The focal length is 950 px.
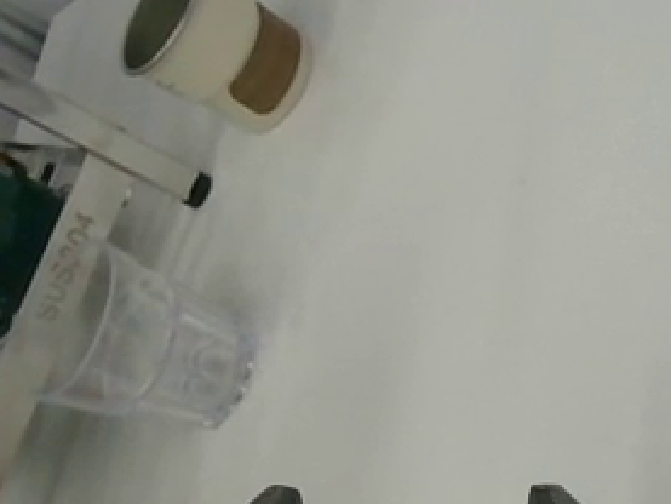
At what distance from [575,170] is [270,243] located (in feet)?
0.667

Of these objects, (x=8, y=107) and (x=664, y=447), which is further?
(x=8, y=107)

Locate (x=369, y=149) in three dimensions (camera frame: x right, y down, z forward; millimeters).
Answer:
(19, -51, 496)

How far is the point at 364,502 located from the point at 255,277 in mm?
172

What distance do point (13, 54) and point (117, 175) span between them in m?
0.469

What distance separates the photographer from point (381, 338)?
42.9cm

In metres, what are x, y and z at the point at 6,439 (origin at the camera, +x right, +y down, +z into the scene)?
(-0.186, 0.107, 0.549)

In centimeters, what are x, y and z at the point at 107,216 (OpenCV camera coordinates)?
(-12.9, -1.8, 56.8)

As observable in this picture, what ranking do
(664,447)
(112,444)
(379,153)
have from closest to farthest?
(664,447)
(379,153)
(112,444)

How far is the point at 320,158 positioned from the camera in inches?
20.71

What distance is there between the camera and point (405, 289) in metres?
0.429

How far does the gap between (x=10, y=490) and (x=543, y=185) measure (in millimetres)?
450

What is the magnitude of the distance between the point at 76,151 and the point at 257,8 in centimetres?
14.5

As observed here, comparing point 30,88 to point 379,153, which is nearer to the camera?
point 379,153

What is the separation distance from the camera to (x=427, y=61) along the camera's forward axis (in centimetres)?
48.7

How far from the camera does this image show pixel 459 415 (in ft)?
1.226

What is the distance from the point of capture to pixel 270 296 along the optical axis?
0.512 metres

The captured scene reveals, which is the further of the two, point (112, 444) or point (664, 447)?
point (112, 444)

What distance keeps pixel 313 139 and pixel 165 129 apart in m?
0.186

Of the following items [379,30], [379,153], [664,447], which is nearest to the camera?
[664,447]

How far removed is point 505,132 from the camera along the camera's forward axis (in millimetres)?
423

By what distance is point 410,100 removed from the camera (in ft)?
1.590

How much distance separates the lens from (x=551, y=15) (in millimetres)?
430
